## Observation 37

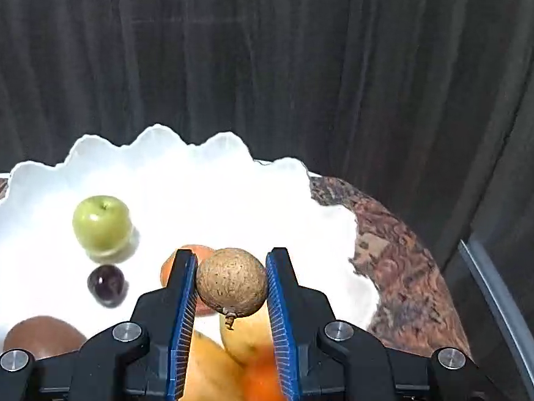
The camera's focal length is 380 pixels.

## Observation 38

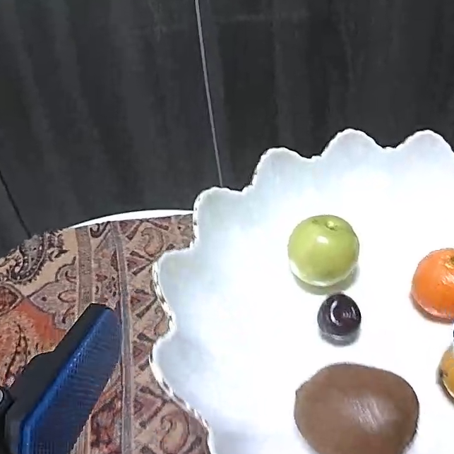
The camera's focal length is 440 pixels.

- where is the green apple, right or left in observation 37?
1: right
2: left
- 2: left
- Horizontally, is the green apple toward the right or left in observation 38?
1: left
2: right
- 2: right
